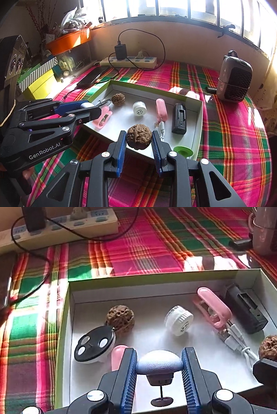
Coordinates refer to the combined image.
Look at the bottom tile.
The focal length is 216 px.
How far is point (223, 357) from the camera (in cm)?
20.7
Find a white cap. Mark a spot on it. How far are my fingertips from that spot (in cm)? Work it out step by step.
Where the fingertips would meet: at (157, 355), depth ≈ 13.1 cm
White cap: at (179, 320), depth ≈ 20.6 cm
Forward = object depth − fingertip depth = 20.6 − 13.1 = 7.5 cm
Right of the fingertips ≈ 2.0 cm
Down from the fingertips ≈ -1.5 cm
Straight-line distance = √(forward² + right² + down²) = √(7.5² + 2.0² + (-1.5)²) = 7.9 cm
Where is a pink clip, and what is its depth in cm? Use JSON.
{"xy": [211, 306], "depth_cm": 22.5}
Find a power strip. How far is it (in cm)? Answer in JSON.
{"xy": [53, 232], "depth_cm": 33.5}
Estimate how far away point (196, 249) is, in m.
0.356
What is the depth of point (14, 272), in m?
0.288
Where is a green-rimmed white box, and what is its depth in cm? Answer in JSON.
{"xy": [158, 278], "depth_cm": 24.4}
